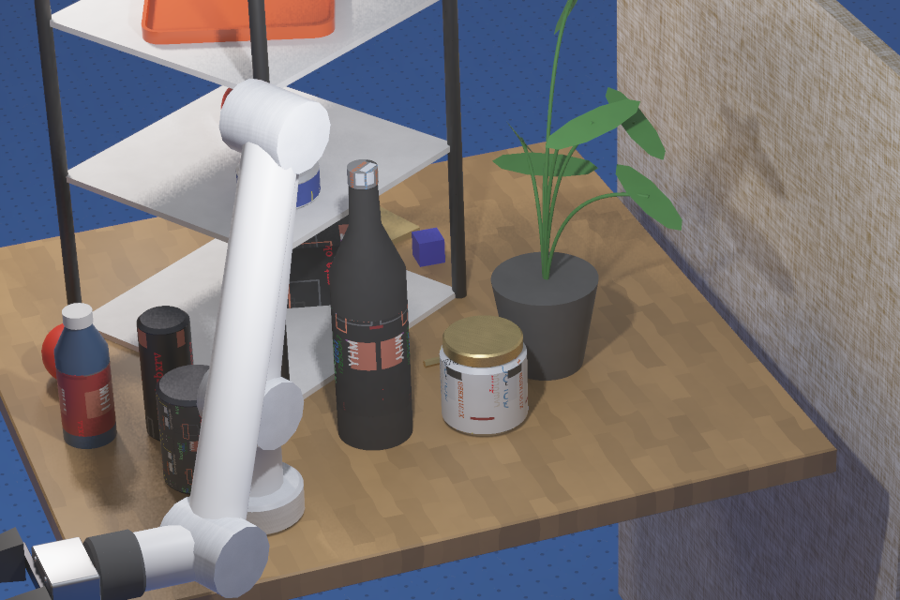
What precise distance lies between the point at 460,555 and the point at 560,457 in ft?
0.54

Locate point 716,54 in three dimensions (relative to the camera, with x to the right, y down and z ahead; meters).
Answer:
(0.290, -0.266, 3.276)

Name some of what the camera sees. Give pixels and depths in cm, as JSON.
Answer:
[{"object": "jar", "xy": [484, 375], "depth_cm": 299.0}, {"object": "bottle", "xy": [84, 381], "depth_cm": 299.4}]

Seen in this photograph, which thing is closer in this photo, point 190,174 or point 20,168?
point 190,174

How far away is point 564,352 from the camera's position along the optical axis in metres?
3.10

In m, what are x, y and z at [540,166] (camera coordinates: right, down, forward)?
(0.093, -0.137, 3.103)

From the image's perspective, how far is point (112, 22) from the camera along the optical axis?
3.05 metres

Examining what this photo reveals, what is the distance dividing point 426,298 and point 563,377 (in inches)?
8.43

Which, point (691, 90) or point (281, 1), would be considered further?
point (691, 90)

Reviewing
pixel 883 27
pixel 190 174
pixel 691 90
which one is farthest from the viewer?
pixel 883 27

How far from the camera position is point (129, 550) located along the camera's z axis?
2.65 meters

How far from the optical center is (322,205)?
3073 mm

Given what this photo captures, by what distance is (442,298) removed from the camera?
3.26 metres

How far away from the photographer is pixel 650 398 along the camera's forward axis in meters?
3.08

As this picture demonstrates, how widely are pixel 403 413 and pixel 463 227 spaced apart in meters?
0.30

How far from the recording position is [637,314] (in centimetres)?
323.0

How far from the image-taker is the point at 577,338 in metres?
3.10

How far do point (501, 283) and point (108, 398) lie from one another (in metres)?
0.42
